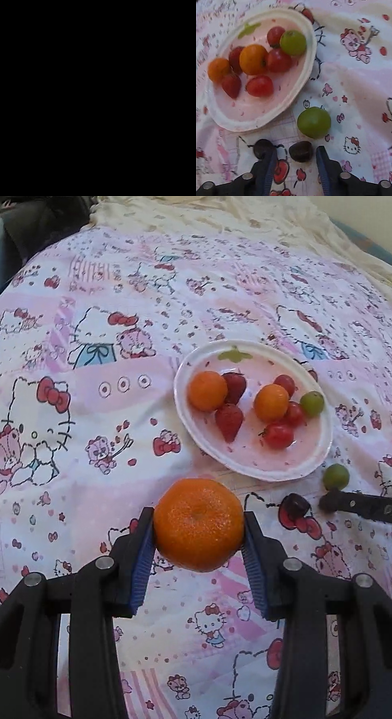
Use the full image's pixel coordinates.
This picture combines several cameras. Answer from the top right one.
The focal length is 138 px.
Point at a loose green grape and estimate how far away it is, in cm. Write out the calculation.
Pixel: (314, 122)
Opposite edges: (299, 115), (329, 129)
Apparent size = √((329 - 299)² + (129 - 115)²) = 33 px
Actual size ≈ 3.2 cm
Distance = focal length × actual size / apparent size = 138 × 3.2 / 33 = 13.4 cm
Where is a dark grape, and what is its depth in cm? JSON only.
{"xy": [301, 151], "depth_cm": 13.1}
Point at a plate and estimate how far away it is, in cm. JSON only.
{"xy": [235, 121], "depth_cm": 17.3}
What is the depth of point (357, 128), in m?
0.12
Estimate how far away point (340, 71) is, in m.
0.13
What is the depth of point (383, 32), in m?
0.11
